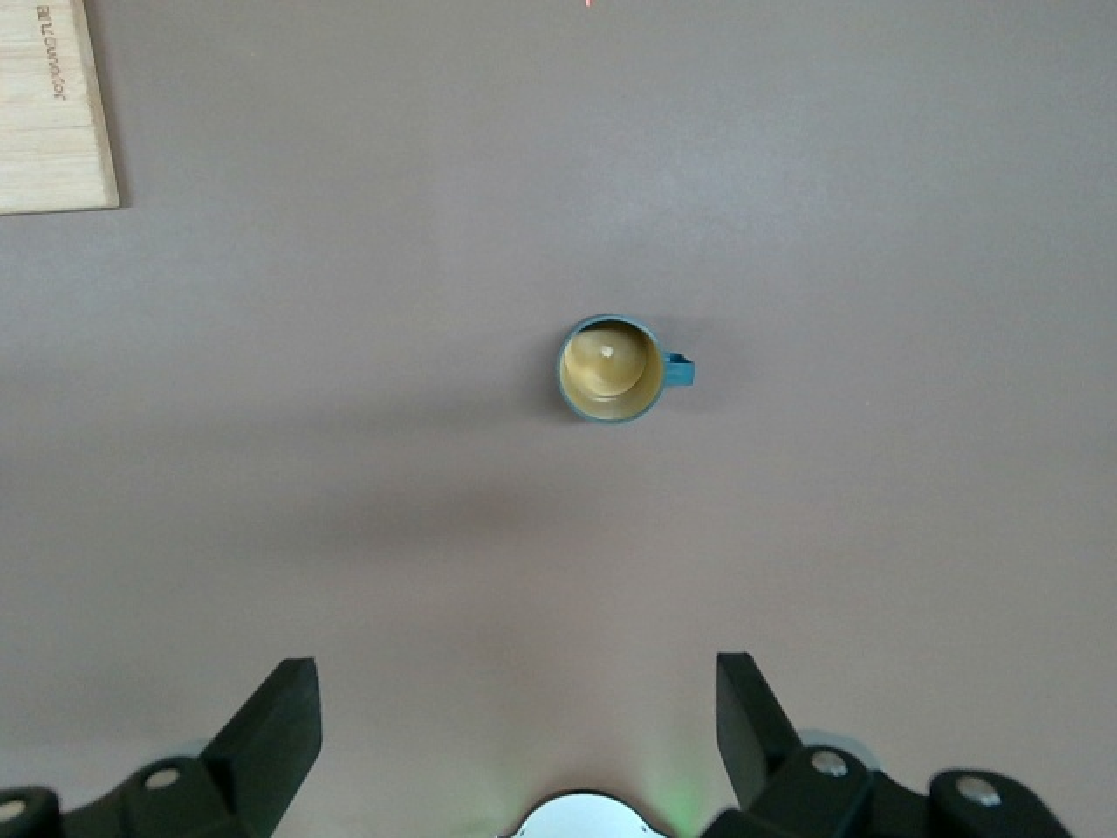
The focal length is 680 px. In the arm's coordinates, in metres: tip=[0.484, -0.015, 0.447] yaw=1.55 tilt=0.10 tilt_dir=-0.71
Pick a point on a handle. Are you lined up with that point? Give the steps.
Handle: at (676, 367)
Spot straight below the gripper: (575, 396)
Offset right in the picture ≈ 0.083 m
Offset up in the picture ≈ 0.026 m
Picture right, in the arm's axes = (cos(yaw), sin(yaw)) = (cos(1.55), sin(1.55)) = (0.021, 1.000)
Picture up, in the arm's axes = (-sin(yaw), cos(yaw)) = (-1.000, 0.021)
Move = offset right × picture right + offset up × picture up = 0.083 × (0.021, 1.000) + 0.026 × (-1.000, 0.021) = (-0.024, 0.084) m
Goal = tip + move = (0.484, -0.015) + (-0.024, 0.084) = (0.460, 0.069) m
Distance to move = √((-0.024)² + 0.084²) = 0.087 m
Lined up (within 0.02 m)? 0.087 ≥ 0.02, so no
